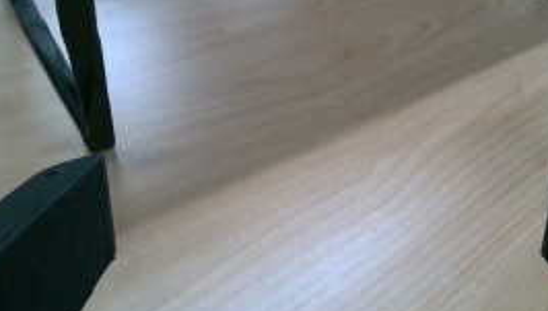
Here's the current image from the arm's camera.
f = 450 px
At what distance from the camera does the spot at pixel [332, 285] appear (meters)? 0.204 m
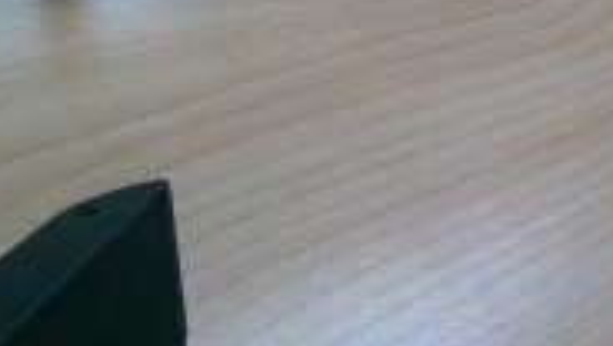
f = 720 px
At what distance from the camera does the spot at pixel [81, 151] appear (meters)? 0.158 m
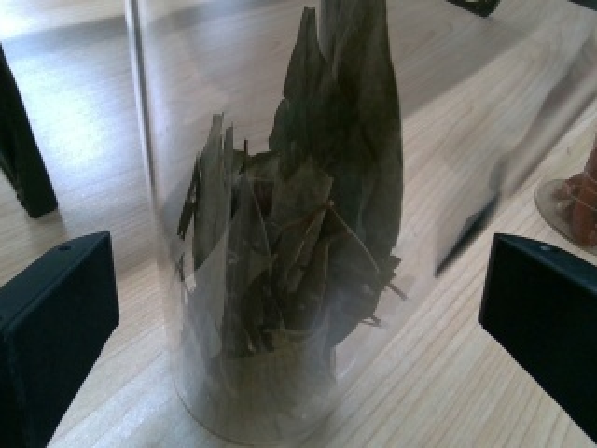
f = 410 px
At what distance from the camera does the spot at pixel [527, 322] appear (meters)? 0.089 m
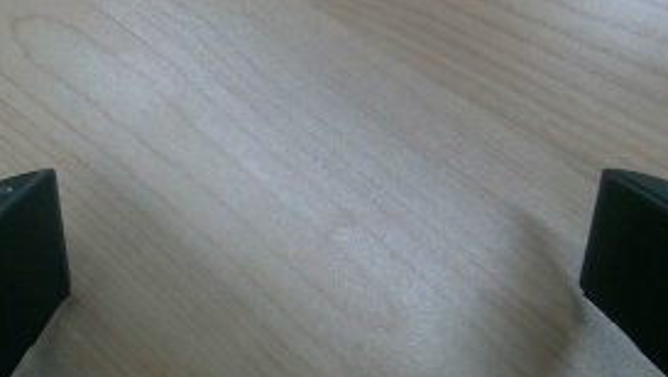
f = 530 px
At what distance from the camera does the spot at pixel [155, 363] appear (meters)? 0.113 m
